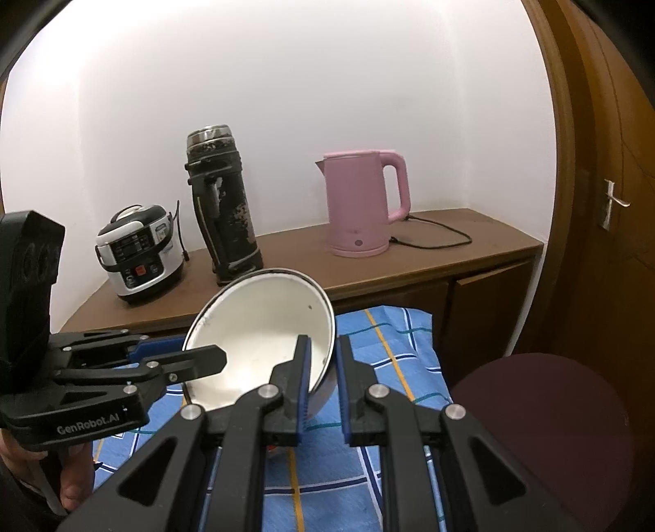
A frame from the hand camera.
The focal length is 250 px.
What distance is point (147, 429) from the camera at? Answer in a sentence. In camera coordinates, point (147, 429) has a depth of 25.4 centimetres.
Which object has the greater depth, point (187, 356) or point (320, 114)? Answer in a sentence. In this photo, of point (187, 356) and point (320, 114), the more distant one is point (320, 114).
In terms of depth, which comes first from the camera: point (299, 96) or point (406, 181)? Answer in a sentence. When point (299, 96) and point (406, 181) are compared by distance to the camera, the closer is point (406, 181).
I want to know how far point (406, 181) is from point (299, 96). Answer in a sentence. From point (406, 181) to point (299, 96) it is 42.9 centimetres.
